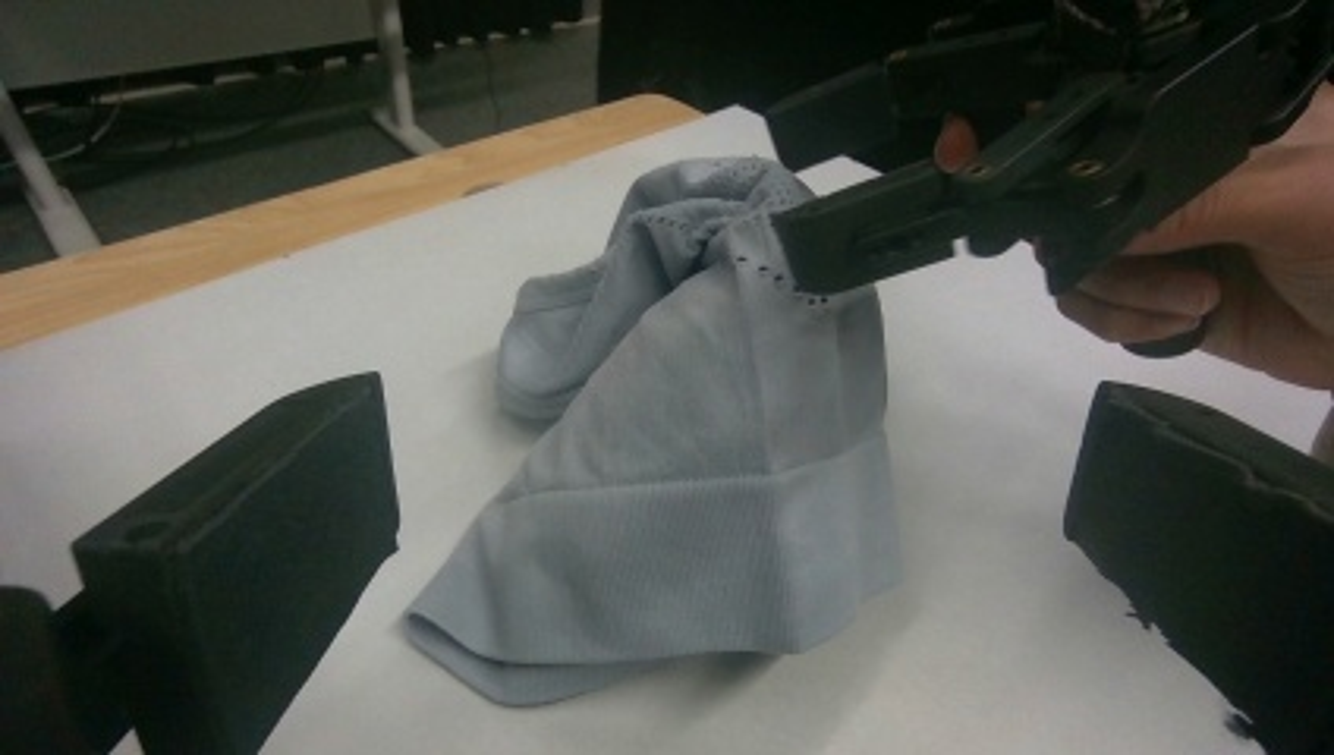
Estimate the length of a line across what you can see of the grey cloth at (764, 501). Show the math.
True span ≈ 12.8 cm
Endpoints: (574, 400), (894, 570)
Apparent span = √((894 - 574)² + (570 - 400)²) = 362 px
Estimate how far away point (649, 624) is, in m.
0.21
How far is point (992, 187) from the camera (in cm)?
14.7
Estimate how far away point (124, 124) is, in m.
1.67
